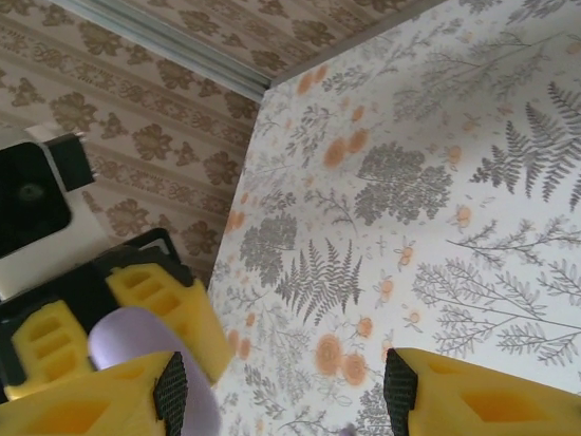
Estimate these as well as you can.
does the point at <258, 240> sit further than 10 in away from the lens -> yes
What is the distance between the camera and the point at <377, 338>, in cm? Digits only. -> 37.3
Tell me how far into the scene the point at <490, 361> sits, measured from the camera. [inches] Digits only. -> 11.2
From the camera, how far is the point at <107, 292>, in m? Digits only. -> 0.162
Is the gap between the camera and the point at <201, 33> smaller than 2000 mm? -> yes
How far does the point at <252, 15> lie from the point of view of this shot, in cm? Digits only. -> 61.5
